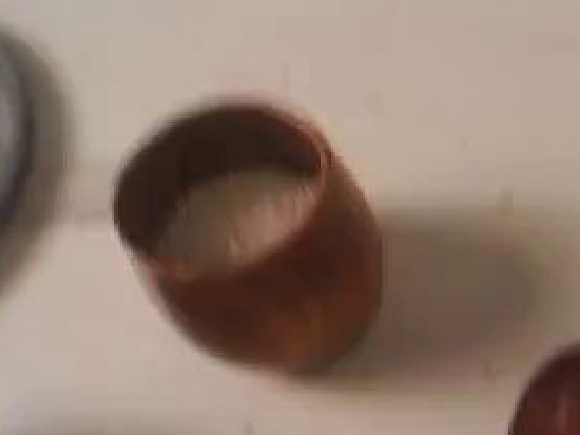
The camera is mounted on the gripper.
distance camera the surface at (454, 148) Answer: 0.382 metres
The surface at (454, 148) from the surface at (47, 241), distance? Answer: 0.159 metres
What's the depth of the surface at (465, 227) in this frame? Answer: 0.362 metres
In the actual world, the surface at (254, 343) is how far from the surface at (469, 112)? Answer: 0.137 metres
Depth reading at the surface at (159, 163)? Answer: 0.324 metres
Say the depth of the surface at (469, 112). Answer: 0.389 metres
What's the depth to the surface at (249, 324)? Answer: 0.298 metres
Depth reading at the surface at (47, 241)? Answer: 0.408 metres
